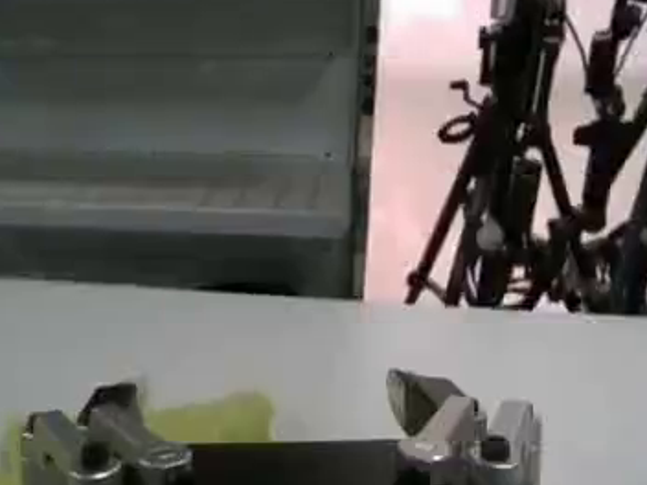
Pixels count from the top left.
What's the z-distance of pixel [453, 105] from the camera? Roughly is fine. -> About 1.3 m.
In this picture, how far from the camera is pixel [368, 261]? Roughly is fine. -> About 1.4 m.
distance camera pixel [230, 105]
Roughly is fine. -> About 1.3 m.
